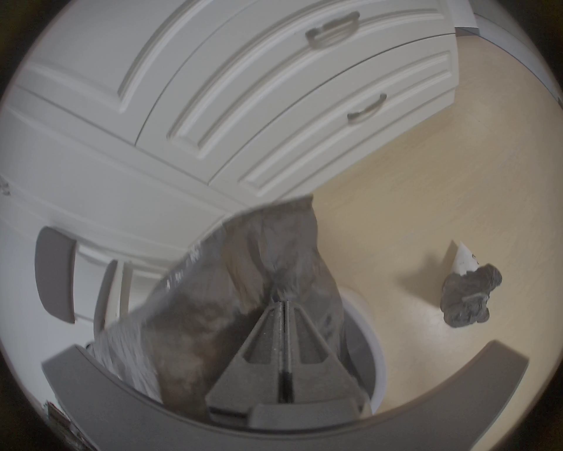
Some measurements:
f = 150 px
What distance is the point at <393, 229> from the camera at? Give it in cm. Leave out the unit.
30.8
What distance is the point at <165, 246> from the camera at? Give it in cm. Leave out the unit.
49.4
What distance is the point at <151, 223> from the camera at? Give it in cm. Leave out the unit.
37.6
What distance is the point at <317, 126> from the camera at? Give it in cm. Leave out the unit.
28.5
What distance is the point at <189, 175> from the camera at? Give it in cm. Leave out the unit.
30.2
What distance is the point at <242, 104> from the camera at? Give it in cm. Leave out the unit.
21.6
